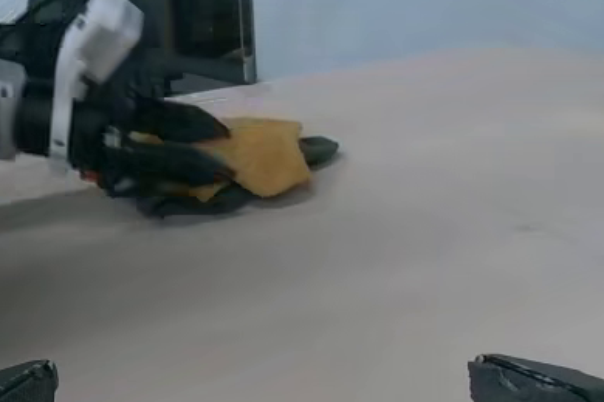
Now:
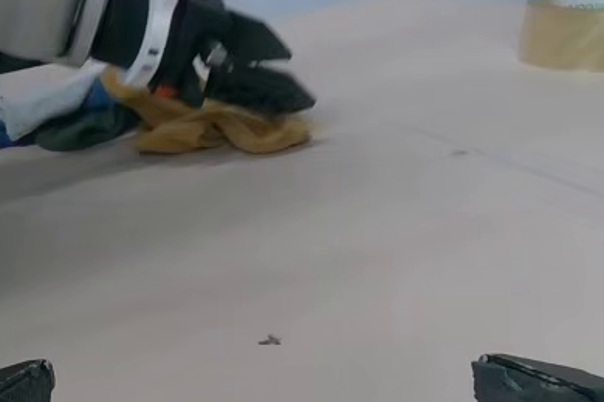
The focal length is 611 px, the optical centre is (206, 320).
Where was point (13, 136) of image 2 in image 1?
hidden
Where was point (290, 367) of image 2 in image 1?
out of view
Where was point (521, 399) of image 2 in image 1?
on the gripper
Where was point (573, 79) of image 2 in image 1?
out of view
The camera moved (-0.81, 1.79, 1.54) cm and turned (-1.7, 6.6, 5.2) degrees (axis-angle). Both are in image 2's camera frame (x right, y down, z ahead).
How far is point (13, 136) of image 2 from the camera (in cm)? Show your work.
Same point in image 1: hidden, so can't triangulate
Depth ≈ 45.3 cm
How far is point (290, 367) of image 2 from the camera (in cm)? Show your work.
Same point in image 1: out of view, so can't triangulate
Depth ≈ 21.6 cm
